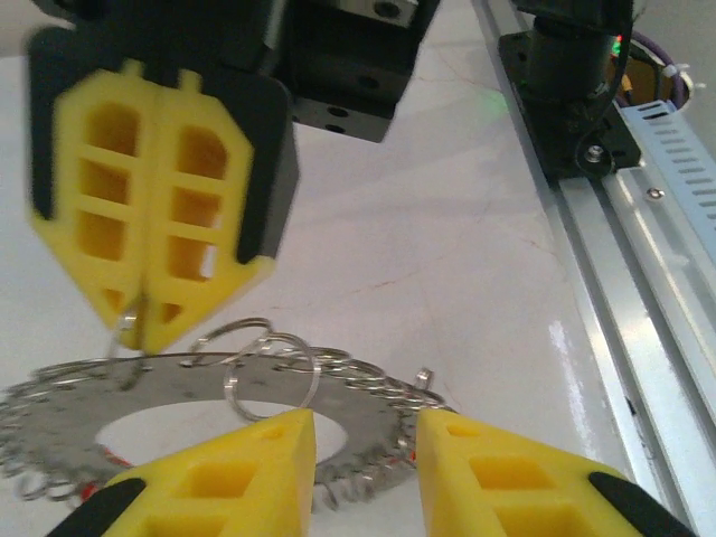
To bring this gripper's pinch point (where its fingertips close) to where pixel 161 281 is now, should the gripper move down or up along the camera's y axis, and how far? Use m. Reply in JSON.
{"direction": "up", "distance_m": 0.032}

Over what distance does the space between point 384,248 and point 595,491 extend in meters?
0.265

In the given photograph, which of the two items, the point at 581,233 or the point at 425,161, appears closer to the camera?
the point at 581,233

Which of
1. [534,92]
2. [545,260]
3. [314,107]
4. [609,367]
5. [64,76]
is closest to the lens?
[64,76]

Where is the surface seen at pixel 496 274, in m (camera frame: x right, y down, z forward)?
(0.092, 0.005, 0.295)

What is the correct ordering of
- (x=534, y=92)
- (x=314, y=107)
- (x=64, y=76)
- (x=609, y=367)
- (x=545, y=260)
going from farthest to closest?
1. (x=534, y=92)
2. (x=545, y=260)
3. (x=609, y=367)
4. (x=314, y=107)
5. (x=64, y=76)

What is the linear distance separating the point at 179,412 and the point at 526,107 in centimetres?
35.1

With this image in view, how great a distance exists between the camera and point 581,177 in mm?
332

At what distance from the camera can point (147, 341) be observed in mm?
104

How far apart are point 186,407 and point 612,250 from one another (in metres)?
0.295

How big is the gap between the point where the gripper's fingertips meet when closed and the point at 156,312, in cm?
5.5

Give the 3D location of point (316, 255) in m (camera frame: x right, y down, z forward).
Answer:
(-0.031, -0.009, 0.327)

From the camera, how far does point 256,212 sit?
94 millimetres

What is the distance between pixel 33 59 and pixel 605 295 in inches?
11.67

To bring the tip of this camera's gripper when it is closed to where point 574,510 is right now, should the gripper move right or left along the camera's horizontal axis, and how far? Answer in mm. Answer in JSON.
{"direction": "right", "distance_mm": 27}

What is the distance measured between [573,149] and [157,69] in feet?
1.055

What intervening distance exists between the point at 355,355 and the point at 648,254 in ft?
0.666

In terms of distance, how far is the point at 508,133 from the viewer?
0.373 metres

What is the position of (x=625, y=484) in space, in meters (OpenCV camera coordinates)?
(0.038, 0.031, 0.061)

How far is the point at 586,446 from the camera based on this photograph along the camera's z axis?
0.749ft

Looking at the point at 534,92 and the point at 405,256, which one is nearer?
the point at 405,256

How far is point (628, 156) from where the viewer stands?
323 mm

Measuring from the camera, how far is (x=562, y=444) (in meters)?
0.231

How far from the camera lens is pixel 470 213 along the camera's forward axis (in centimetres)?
32.9

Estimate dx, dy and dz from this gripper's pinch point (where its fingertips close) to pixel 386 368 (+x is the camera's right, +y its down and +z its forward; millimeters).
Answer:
(15, 26, 175)

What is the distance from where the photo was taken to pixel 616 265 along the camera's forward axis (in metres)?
0.286

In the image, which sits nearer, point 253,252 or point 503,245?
point 253,252
